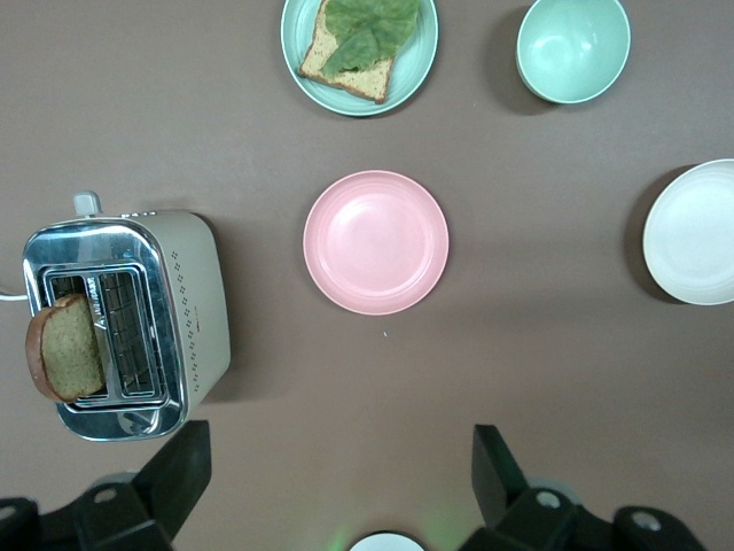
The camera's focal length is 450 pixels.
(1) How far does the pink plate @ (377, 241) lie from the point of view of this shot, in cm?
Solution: 62.7 centimetres
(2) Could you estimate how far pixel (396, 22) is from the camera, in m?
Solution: 0.547 metres
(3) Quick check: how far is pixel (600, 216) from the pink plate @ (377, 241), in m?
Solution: 0.311 metres
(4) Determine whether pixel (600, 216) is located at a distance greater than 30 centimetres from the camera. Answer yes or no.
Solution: yes
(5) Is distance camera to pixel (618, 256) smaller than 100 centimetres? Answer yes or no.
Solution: yes
